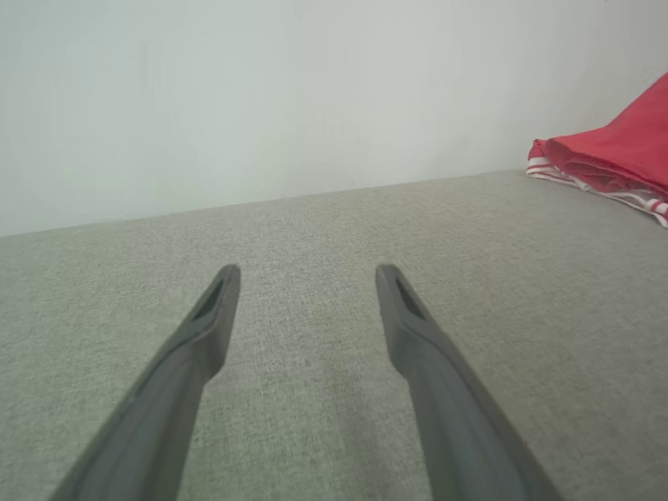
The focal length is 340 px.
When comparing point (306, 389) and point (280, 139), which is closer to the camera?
point (306, 389)

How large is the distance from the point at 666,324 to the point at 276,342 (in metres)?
0.203

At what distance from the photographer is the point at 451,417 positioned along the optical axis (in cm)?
6.6

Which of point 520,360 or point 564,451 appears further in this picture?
point 520,360

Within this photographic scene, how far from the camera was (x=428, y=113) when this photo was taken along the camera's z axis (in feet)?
1.730

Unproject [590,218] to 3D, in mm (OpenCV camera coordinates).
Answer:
(209, -26, 288)

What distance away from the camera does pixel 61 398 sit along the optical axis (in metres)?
0.128

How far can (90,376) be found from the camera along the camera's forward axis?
0.450 ft

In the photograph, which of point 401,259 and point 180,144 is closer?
point 401,259

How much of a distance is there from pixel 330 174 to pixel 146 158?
0.848 ft

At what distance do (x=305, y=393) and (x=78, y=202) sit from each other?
1.477 ft

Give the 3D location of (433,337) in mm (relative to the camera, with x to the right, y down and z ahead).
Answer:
(24, 21, 82)

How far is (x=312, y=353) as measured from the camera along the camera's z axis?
0.506 feet

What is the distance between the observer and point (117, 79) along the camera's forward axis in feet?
1.233

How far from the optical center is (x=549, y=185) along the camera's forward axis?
0.362m

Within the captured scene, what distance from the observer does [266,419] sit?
12.6 cm

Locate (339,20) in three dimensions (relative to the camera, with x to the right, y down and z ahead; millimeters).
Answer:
(7, -290, 430)

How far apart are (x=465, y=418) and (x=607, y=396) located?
0.407 feet

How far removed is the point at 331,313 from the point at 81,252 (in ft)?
0.638

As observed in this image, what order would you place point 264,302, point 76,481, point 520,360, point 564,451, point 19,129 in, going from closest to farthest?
point 76,481
point 564,451
point 520,360
point 264,302
point 19,129

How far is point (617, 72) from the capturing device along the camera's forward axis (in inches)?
23.58

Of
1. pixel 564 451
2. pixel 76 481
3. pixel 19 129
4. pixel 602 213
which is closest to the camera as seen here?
pixel 76 481

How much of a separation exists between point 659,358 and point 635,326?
0.020 metres
